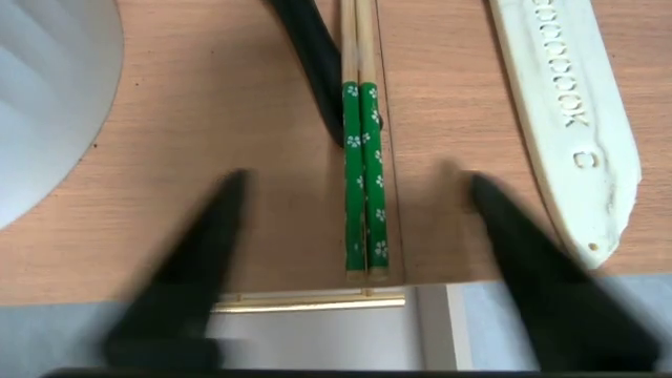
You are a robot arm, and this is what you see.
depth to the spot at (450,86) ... 0.16 m
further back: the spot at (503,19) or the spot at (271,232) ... The spot at (503,19)
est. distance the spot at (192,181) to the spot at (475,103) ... 0.13 m
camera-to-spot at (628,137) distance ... 0.15 m
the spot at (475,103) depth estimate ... 0.16 m
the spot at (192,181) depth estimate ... 0.14 m
